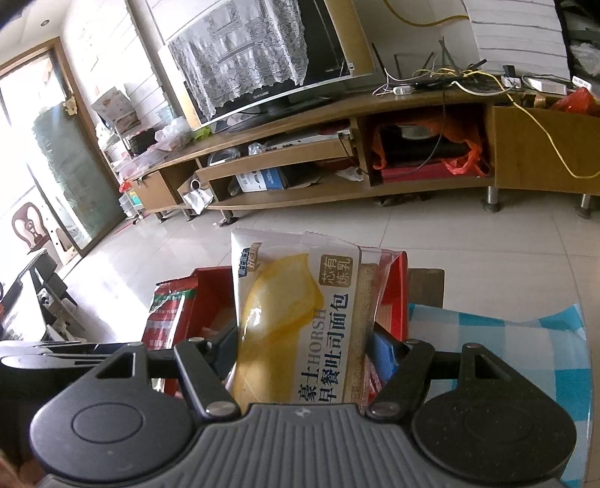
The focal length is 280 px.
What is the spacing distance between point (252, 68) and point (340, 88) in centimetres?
36.8

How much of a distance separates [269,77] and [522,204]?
1.015m

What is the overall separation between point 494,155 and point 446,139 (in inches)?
6.26

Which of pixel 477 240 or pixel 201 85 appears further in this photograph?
pixel 201 85

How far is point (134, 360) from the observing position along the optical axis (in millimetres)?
73

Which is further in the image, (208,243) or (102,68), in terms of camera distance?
(102,68)

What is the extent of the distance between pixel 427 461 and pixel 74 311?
1.926m

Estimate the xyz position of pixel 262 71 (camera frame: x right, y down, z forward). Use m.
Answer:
(-0.151, -0.720, 0.875)

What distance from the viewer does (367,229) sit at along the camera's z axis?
2.932ft

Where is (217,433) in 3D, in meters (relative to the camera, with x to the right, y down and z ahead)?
(-0.017, 0.035, 0.047)

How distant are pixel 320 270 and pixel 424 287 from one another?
267 mm

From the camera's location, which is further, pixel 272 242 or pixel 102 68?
pixel 102 68

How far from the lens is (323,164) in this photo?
1.037 metres

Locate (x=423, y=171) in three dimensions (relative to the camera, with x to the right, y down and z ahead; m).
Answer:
(0.354, -0.264, 0.735)

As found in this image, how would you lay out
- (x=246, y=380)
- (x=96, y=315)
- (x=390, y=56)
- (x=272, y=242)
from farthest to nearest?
(x=96, y=315) > (x=390, y=56) > (x=272, y=242) > (x=246, y=380)

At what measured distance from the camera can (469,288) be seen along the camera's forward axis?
1.924 ft

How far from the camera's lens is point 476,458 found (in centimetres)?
3.5

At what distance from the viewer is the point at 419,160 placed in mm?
750

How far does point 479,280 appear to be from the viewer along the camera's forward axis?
58.9 centimetres

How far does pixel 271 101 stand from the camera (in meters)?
1.047

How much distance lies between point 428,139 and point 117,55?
2061 mm

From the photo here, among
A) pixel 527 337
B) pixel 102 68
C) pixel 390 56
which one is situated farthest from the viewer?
pixel 102 68

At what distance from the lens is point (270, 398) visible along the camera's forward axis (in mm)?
111
